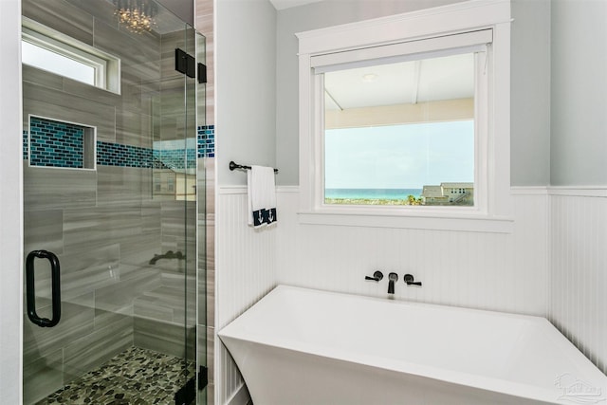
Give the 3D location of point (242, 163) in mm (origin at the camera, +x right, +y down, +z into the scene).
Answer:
(-382, -243, 1954)

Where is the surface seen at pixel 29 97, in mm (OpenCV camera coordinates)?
(-822, -316, 940)

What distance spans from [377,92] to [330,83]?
1.19 feet

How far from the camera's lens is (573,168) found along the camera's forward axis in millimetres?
1577

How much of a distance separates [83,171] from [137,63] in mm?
538

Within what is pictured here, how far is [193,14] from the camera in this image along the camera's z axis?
177 centimetres

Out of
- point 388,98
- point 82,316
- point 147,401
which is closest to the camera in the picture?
point 82,316

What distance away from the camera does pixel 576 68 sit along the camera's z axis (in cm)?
155

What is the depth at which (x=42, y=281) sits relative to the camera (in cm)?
100

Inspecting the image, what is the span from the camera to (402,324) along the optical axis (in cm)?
199

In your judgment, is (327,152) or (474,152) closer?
(474,152)

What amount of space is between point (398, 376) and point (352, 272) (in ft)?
3.16

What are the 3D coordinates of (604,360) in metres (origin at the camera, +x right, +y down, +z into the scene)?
(1.27, 0.67, 1.32)

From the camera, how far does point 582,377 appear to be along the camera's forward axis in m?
1.27

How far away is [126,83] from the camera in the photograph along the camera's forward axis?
1.30m

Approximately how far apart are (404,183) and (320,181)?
24.4 inches

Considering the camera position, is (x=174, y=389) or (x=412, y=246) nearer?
(x=174, y=389)

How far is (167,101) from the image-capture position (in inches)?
59.0

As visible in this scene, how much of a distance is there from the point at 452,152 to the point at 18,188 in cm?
222

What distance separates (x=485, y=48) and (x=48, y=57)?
2234 millimetres

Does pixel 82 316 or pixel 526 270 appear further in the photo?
pixel 526 270

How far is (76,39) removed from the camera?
1.11 meters

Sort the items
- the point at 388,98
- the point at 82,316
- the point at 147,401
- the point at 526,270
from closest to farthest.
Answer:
the point at 82,316 → the point at 147,401 → the point at 526,270 → the point at 388,98
